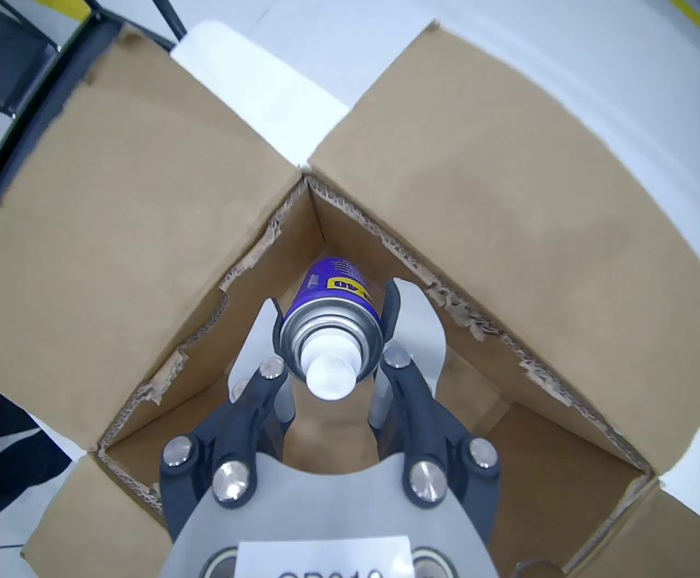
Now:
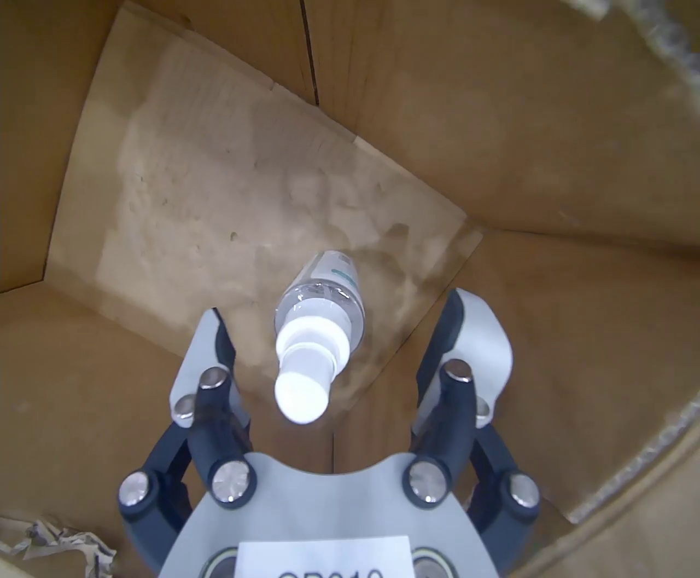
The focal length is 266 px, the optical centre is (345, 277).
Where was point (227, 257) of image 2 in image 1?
[351, 393]
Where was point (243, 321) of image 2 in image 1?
[350, 439]
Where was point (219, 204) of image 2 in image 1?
hidden
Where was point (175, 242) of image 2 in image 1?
hidden
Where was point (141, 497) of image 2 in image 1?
on the gripper
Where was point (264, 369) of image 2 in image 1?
hidden
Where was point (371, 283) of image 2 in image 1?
hidden
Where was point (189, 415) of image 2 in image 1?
on the gripper
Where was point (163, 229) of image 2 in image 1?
hidden
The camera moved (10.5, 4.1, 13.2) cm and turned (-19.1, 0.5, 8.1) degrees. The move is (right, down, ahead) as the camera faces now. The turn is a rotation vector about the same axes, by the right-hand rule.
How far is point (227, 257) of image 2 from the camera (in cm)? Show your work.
In image 1: (351, 393)
Lens distortion: small
Corrected for the turn = (351, 393) rotated by (19.1, -0.5, -8.1) degrees = (357, 296)
Disparity in x = 357 - 227 = 130 px
Pixels from centre = 357 - 345 = 12 px
Depth = (focal length × move right - pixels from centre × move ahead) / disparity = (266 × 10.5 - 12 × 13.2) / 130 = (2793 - 158.4) / 130 = 2634.6 / 130 = 20.3 cm
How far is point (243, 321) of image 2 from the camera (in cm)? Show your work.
In image 1: (350, 439)
Lens distortion: small
Corrected for the turn = (350, 439) rotated by (19.1, -0.5, -8.1) degrees = (361, 333)
Disparity in x = 361 - 243 = 118 px
Pixels from centre = 361 - 345 = 16 px
Depth = (focal length × move right - pixels from centre × move ahead) / disparity = (266 × 10.5 - 16 × 13.2) / 118 = (2793 - 211.2) / 118 = 2581.8 / 118 = 21.9 cm
